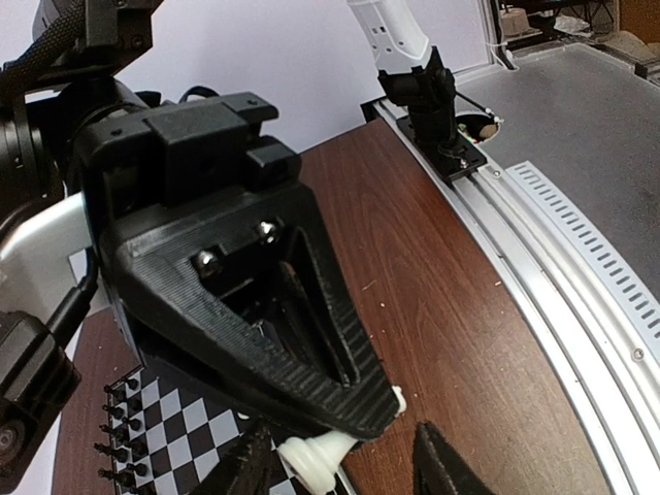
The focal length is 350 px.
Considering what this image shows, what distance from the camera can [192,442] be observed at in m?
0.31

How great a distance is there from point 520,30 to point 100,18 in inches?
38.58

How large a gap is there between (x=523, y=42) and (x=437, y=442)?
0.93 metres

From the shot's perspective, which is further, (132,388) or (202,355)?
(132,388)

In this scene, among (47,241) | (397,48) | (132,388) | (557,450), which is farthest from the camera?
(132,388)

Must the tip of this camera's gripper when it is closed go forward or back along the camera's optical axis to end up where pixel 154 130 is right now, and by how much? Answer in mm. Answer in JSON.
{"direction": "back", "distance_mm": 18}

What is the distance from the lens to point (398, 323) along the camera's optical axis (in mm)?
335

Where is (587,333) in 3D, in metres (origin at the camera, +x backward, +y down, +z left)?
(-0.249, 0.067, -0.219)

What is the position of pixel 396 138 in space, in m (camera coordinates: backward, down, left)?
(-0.543, -0.196, -0.093)

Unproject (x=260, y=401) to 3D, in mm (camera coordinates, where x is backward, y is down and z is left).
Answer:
(-97, 43, 24)

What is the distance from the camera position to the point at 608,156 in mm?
352

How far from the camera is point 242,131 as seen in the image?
0.304 feet

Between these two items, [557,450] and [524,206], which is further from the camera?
[524,206]

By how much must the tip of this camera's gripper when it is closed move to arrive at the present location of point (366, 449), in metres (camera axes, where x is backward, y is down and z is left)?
(-0.173, 0.111, -0.022)

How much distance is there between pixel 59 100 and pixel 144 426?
14.46 inches

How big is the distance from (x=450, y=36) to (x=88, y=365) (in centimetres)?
91.8

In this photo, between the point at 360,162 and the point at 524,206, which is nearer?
the point at 524,206

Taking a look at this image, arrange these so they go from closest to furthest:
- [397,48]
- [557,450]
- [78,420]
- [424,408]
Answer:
[557,450]
[424,408]
[397,48]
[78,420]

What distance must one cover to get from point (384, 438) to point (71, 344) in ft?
2.10

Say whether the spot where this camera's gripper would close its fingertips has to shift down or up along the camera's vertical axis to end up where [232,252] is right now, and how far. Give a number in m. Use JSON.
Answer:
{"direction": "up", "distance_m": 0.054}

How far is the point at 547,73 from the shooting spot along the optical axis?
52.5cm

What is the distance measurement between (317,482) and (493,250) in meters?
0.32

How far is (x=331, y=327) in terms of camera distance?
98 mm

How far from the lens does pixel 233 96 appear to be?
0.10m

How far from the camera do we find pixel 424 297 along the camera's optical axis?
343mm

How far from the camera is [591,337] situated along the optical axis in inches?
9.66

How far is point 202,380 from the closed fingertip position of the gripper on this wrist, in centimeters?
4.7
